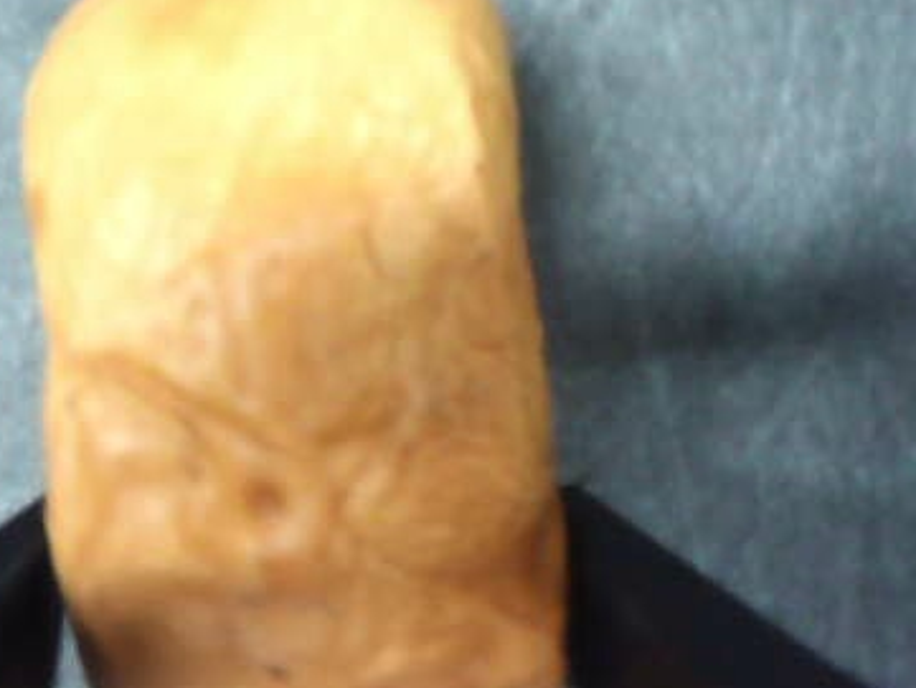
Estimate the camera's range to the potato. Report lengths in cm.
roughly 9.3 centimetres
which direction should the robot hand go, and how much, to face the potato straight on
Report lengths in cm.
0.3 centimetres to the left and 3.2 centimetres up
